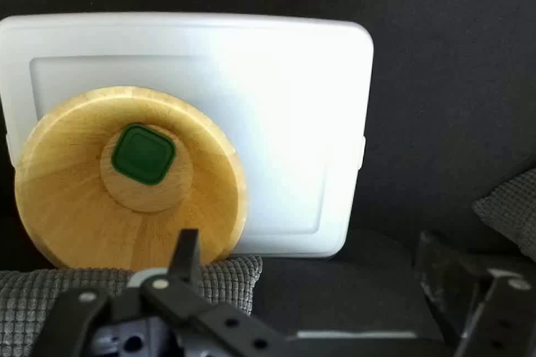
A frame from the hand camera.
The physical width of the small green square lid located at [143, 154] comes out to 3.6in.
